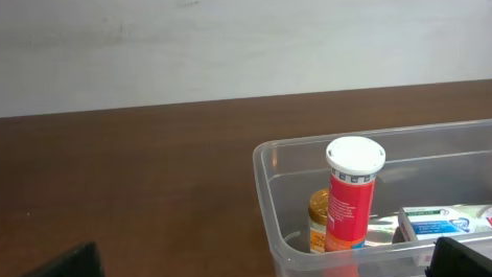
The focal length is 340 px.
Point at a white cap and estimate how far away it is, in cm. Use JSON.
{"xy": [355, 154], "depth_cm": 20.2}
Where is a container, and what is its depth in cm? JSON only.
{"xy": [454, 162], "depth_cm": 33.4}
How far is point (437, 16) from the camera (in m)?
0.617
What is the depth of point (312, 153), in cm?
30.2
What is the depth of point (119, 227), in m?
0.352
